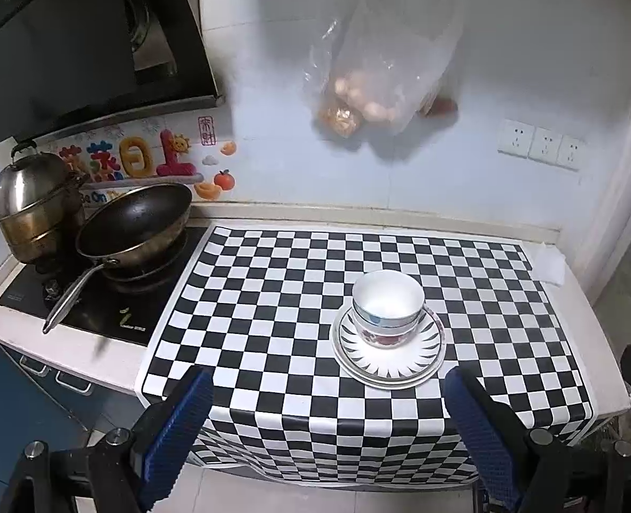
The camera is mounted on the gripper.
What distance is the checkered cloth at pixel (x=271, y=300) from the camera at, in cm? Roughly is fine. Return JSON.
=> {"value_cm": 64}
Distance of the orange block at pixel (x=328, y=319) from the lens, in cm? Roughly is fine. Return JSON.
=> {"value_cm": null}
